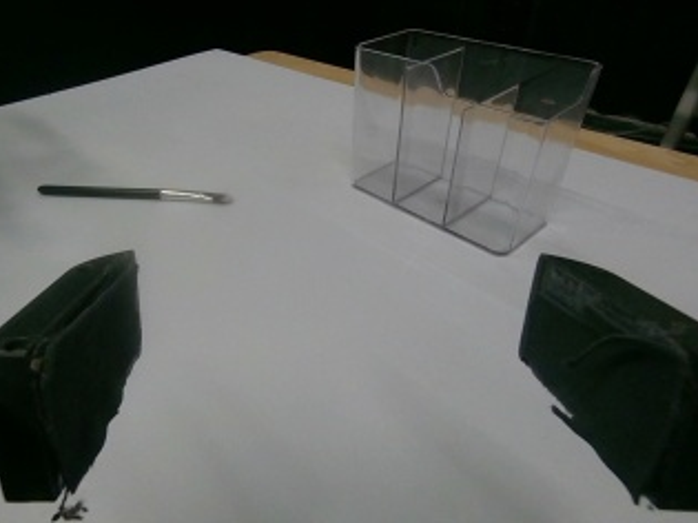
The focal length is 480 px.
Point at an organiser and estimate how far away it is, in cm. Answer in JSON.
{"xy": [470, 107], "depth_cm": 25.7}
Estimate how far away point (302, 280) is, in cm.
28.1
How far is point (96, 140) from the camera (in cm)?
45.3
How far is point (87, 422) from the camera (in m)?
0.07
